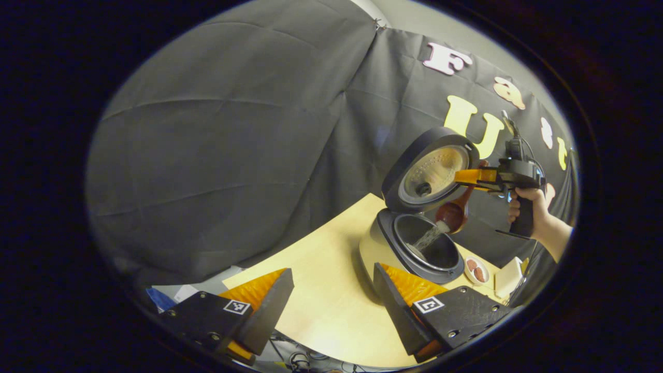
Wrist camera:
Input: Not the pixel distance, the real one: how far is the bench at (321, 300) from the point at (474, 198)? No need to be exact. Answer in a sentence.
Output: Going straight from the bench at (321, 300) to the point at (474, 198) covers 91 centimetres.
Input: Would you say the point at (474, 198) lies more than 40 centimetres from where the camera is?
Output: yes
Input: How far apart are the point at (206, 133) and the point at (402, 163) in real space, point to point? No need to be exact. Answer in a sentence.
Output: The straight-line distance between the point at (206, 133) and the point at (402, 163) is 61 centimetres.
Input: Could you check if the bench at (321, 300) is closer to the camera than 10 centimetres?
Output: no
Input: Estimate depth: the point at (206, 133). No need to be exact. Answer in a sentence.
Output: The point at (206, 133) has a depth from the camera of 41 centimetres.
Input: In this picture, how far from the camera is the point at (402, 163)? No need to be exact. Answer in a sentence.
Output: The camera is separated from the point at (402, 163) by 32 centimetres.
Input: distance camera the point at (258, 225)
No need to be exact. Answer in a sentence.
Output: The estimated depth of the point at (258, 225) from the camera is 83 centimetres.
